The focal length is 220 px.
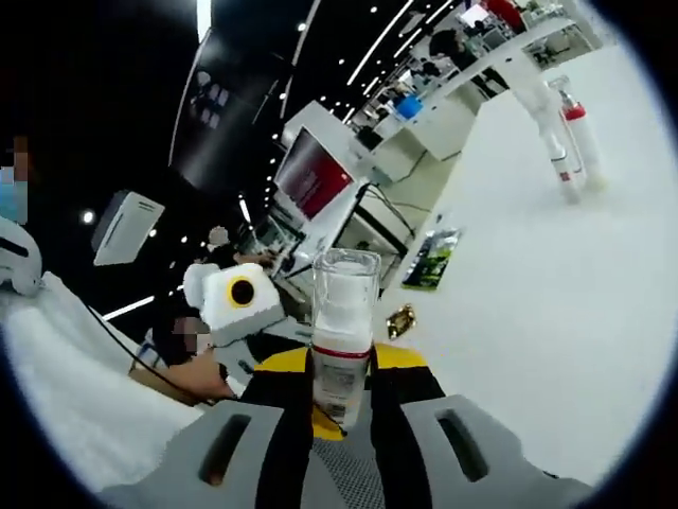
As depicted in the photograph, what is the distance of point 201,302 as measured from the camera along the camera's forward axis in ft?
0.58

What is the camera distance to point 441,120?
222.2 centimetres

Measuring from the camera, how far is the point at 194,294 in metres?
0.17

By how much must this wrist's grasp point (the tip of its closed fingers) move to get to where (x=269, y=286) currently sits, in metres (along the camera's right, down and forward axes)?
(-0.079, -0.021, 0.075)

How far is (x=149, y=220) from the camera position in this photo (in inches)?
78.65

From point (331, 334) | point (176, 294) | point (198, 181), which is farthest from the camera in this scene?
point (176, 294)

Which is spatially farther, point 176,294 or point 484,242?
point 176,294

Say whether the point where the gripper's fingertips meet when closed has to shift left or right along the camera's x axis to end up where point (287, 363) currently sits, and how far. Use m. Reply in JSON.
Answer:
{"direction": "left", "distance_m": 0.035}

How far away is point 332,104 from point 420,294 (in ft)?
18.21

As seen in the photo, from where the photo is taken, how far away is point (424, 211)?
92.90 inches

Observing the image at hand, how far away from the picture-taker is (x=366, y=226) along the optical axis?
2.08 meters

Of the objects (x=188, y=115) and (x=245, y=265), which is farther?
(x=188, y=115)

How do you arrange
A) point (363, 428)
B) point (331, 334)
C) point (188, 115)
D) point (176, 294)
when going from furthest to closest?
point (176, 294), point (188, 115), point (363, 428), point (331, 334)

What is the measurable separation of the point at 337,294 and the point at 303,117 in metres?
5.05

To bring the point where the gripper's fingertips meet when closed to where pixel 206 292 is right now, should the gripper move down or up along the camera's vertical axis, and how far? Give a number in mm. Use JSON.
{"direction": "up", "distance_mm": 20}

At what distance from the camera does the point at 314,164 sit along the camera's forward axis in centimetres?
64.0

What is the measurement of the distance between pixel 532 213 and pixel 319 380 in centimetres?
39.3

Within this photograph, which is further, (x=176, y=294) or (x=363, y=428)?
(x=176, y=294)

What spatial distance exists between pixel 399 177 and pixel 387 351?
397.6cm

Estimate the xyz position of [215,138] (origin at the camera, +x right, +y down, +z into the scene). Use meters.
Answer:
(-0.413, -0.370, 0.585)

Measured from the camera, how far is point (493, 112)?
24.06 inches

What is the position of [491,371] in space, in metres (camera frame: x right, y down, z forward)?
(0.177, 0.143, 0.192)

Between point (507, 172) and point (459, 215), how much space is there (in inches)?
6.47

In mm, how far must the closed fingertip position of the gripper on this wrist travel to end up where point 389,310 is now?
348

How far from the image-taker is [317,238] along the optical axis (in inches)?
25.15

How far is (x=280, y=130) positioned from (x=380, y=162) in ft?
7.76

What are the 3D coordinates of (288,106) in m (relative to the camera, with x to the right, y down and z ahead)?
(-1.084, -2.982, 3.855)
